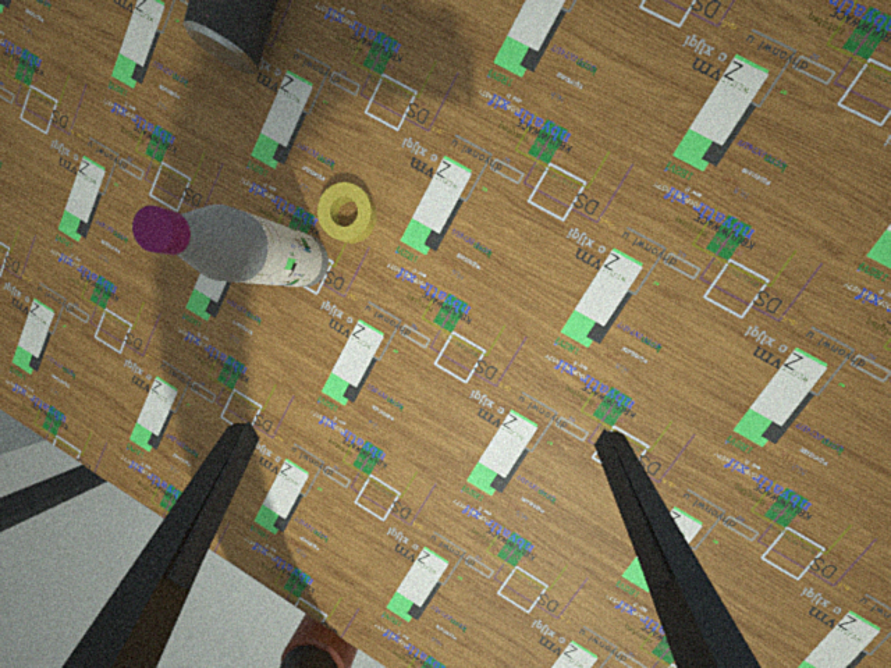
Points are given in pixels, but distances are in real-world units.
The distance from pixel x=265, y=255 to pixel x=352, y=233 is 105 mm.
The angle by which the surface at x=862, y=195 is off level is 0°.
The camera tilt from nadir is 10°.
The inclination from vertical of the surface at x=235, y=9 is 41°.
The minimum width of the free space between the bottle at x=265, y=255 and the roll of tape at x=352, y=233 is 17 mm.
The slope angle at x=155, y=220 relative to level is 0°.
